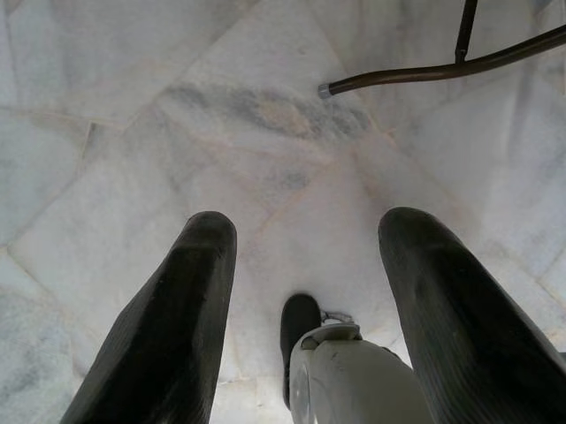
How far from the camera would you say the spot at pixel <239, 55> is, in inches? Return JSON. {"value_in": 26}
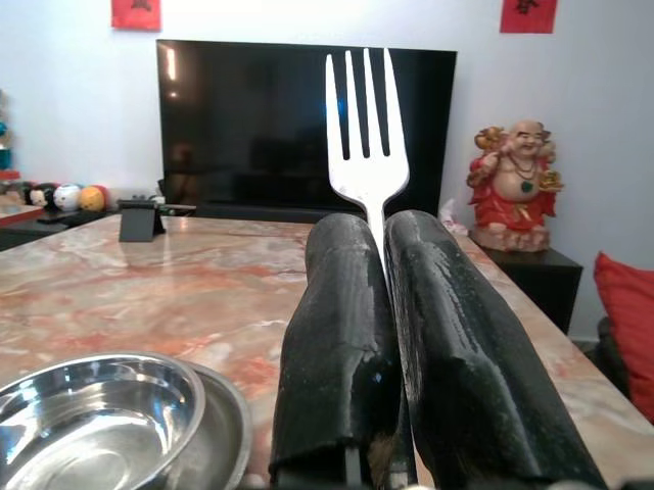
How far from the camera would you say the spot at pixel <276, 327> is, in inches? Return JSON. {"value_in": 18}
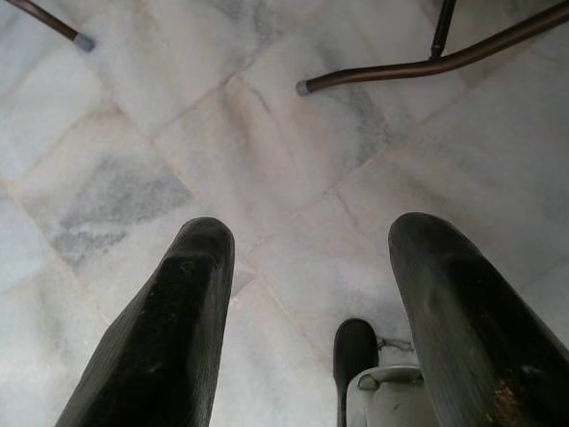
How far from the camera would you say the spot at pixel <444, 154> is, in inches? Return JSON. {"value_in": 26}
